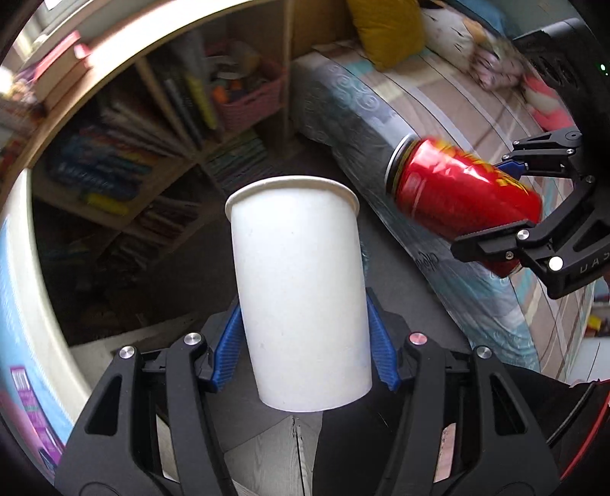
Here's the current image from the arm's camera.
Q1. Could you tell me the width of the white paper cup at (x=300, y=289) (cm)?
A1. Roughly 4.6 centimeters.

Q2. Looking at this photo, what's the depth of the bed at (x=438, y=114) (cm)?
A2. Roughly 52.7 centimeters.

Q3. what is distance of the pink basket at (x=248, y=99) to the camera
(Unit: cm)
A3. Roughly 44.1 centimeters.

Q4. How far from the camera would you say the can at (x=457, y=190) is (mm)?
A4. Roughly 120 millimeters.

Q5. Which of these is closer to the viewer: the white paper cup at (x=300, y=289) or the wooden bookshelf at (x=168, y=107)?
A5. The white paper cup.

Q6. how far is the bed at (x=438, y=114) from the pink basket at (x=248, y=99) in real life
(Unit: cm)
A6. Roughly 51.7 centimeters.

